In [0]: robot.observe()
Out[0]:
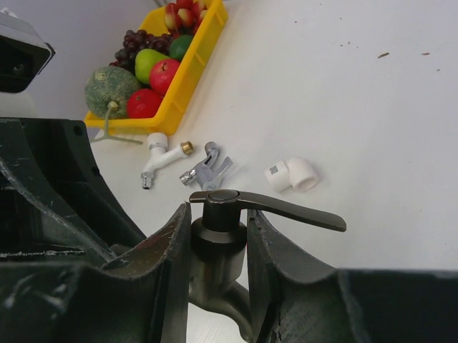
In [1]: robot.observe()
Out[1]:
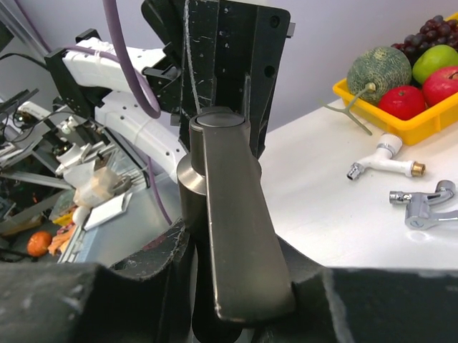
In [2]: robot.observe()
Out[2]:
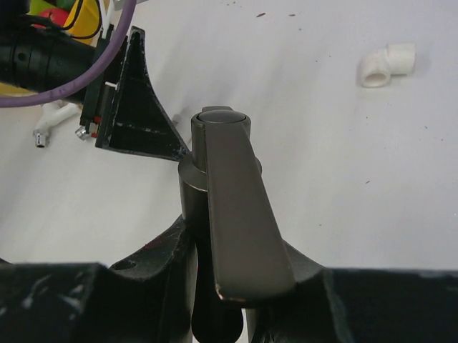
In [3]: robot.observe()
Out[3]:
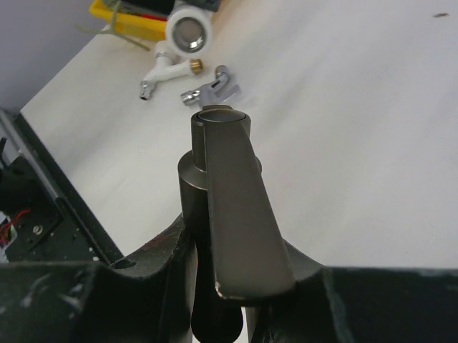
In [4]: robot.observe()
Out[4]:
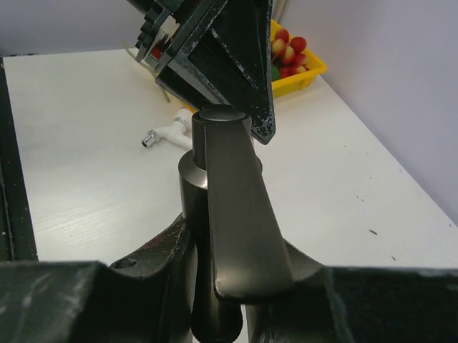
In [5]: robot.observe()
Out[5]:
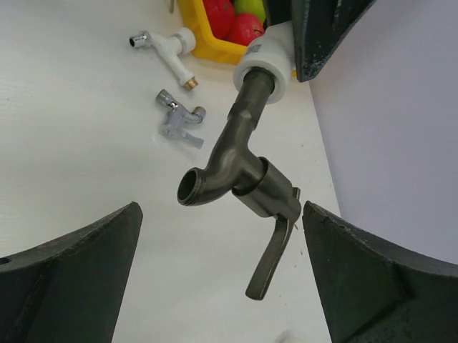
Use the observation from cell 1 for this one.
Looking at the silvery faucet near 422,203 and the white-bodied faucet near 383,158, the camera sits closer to the silvery faucet.
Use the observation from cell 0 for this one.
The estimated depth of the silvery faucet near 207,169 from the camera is 44 centimeters.
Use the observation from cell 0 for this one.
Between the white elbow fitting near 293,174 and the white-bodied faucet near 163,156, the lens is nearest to the white elbow fitting.
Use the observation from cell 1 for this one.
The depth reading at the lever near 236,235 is 6 centimeters.
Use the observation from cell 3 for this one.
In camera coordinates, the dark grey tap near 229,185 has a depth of 7 centimeters.
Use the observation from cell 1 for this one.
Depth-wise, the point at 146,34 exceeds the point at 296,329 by 59 centimeters.
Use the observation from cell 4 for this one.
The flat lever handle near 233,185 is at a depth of 7 centimeters.
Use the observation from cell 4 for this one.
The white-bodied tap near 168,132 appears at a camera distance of 50 centimeters.
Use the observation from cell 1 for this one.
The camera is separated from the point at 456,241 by 36 centimeters.
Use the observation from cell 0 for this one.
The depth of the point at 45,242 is 16 centimeters.
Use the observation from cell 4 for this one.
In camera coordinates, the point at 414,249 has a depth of 50 centimeters.
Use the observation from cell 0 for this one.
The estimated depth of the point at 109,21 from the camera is 73 centimeters.
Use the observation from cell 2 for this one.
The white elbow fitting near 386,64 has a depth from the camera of 33 centimeters.
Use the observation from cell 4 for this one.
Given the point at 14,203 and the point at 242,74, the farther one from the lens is the point at 14,203.
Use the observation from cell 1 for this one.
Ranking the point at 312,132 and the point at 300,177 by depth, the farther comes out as the point at 312,132.
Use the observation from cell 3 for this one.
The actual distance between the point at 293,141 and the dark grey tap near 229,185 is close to 30 centimeters.
